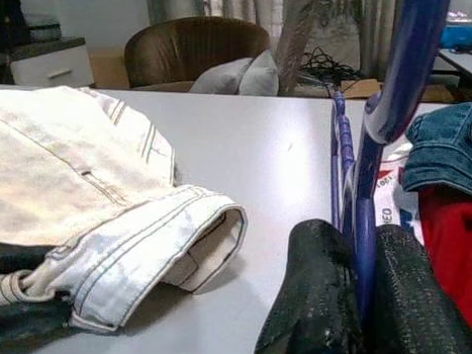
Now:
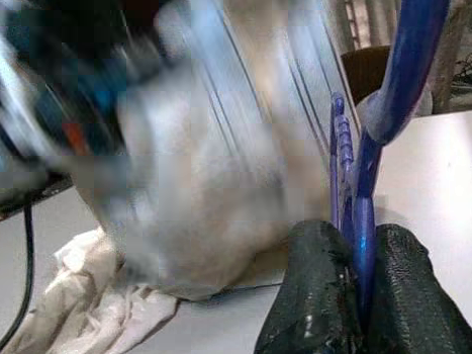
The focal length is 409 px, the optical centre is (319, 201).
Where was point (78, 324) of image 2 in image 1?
out of view
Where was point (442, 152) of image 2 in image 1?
[284, 133]
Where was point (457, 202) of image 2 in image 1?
[295, 184]
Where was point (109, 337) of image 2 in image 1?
out of view
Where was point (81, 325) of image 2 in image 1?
out of view
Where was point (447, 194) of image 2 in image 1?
[286, 175]
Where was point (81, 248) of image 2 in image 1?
out of view
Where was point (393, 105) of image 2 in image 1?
on the gripper
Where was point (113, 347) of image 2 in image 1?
out of view
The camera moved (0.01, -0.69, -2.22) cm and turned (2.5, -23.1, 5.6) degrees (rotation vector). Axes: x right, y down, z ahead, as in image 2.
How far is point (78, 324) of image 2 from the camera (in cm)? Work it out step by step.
In image 1: out of view, so can't triangulate
Depth ≈ 37.5 cm
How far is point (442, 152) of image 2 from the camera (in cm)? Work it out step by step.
In image 1: (284, 133)
Lens distortion: small
With the camera's turn undone = (284, 133) rotated by (-2.5, 23.1, -5.6) degrees = (447, 144)
Parallax in y = 144 - 152 = -8 px, too small to triangulate
Depth ≈ 60.9 cm
